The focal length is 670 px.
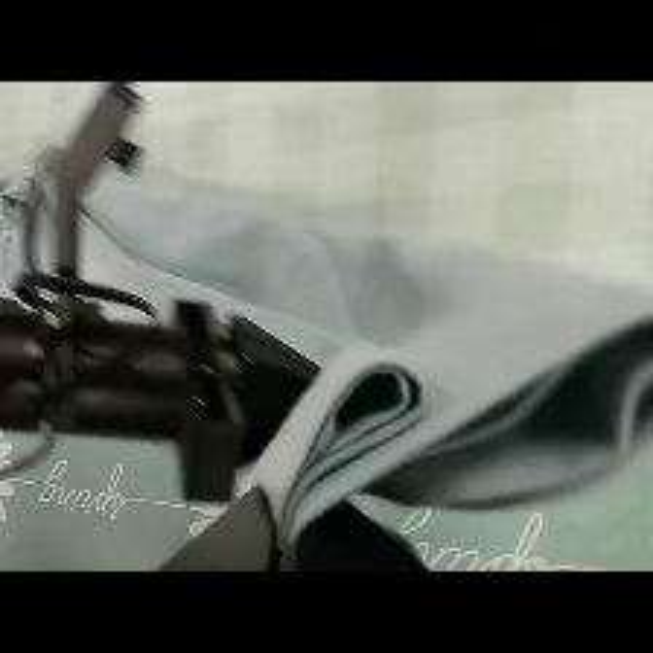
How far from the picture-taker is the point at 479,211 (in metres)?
0.406

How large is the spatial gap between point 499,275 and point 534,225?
0.112 ft

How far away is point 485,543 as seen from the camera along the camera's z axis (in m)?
0.394

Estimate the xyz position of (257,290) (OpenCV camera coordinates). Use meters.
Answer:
(-0.018, -0.052, 0.474)

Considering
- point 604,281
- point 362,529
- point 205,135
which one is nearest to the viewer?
point 362,529

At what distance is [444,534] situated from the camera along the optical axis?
1.334 feet

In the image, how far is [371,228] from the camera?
440 millimetres

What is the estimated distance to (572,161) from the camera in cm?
38.2

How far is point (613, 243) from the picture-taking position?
0.368 m

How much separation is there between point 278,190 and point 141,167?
137 mm

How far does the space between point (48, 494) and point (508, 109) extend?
46.3cm

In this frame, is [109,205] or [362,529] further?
[109,205]

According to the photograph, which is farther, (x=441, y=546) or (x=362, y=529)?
(x=441, y=546)

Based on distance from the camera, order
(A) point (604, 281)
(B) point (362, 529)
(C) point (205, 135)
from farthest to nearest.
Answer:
(C) point (205, 135) → (A) point (604, 281) → (B) point (362, 529)

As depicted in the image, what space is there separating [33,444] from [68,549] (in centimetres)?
9.9

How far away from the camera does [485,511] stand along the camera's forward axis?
0.395m

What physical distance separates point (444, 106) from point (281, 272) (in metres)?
0.150

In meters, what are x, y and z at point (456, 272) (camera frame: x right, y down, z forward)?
(0.106, -0.055, 0.409)

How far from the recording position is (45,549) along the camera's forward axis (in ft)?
1.869

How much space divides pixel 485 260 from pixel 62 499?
1.286ft

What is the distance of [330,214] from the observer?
45.6 centimetres

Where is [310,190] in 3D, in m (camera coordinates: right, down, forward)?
(0.019, -0.120, 0.464)
